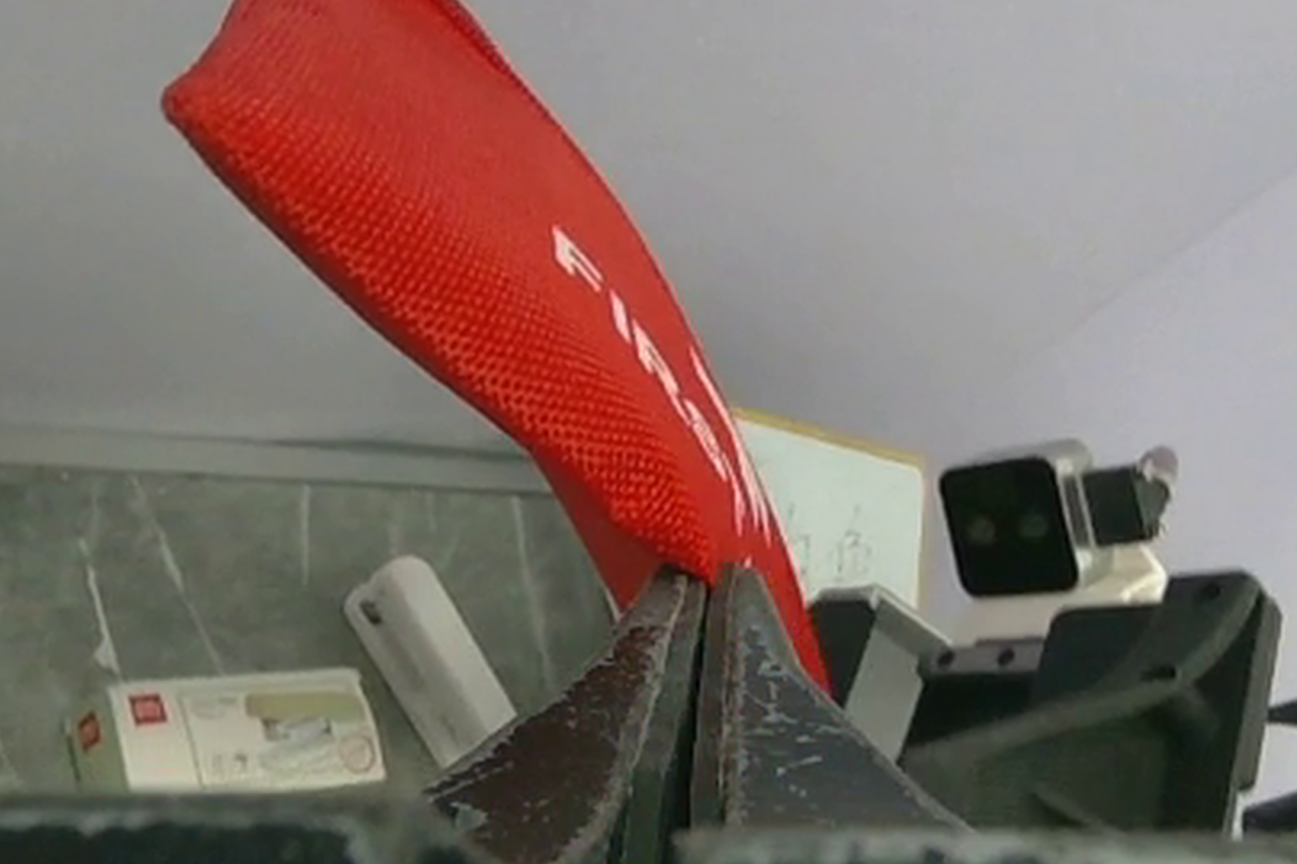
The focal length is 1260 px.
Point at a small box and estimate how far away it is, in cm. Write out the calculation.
Location: (229, 730)
Opposite edges: (72, 745), (373, 725)
Size in pixels = sqrt((373 - 72)**2 + (745 - 725)**2) = 302 px
Real size ~ 11.6 cm
Depth = focal length * real size / size in pixels = 1260 * 11.6 / 302 = 48.4 cm
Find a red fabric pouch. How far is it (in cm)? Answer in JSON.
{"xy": [351, 97], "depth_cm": 12.6}
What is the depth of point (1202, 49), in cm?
72.0
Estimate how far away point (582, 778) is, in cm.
8.5
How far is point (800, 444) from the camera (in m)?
0.784
